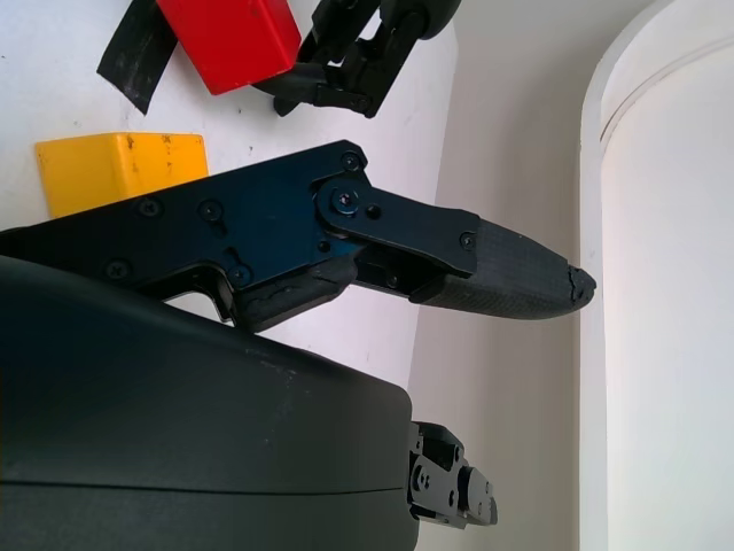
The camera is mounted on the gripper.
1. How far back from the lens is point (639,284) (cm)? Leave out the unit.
90
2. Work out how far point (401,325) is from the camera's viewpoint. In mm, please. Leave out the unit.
696
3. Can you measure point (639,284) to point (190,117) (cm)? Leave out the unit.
91
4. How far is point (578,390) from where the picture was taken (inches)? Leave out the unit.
28
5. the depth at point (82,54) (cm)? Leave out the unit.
19
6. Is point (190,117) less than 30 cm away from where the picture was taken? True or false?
True.
